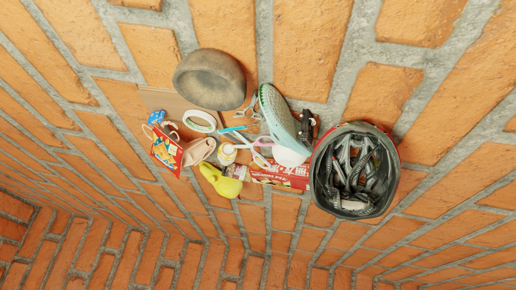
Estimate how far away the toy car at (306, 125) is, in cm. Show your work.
Edges: (308, 109), (306, 146)
Real size ~ 9.1 cm
Size in the image = sqrt((308 - 306)**2 + (146 - 109)**2) = 37 px
Focal length ~ 370 px
Distance from the camera = focal length * real size / size in the image = 370 * 9.1 / 37 = 91.0 cm
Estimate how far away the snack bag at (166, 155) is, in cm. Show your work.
Edges: (153, 125), (178, 178)
Real size ~ 17.4 cm
Size in the image = sqrt((178 - 153)**2 + (178 - 125)**2) = 59 px
Distance from the camera = focal length * real size / size in the image = 370 * 17.4 / 59 = 109.1 cm
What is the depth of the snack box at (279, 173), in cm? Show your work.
Edges: (249, 169), (308, 177)
Real size ~ 20.1 cm
Size in the image = sqrt((308 - 249)**2 + (177 - 169)**2) = 60 px
Distance from the camera = focal length * real size / size in the image = 370 * 20.1 / 60 = 124.0 cm
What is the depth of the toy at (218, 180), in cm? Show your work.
Edges: (198, 164), (241, 189)
Real size ~ 18.5 cm
Size in the image = sqrt((241 - 198)**2 + (189 - 164)**2) = 50 px
Distance from the camera = focal length * real size / size in the image = 370 * 18.5 / 50 = 136.9 cm
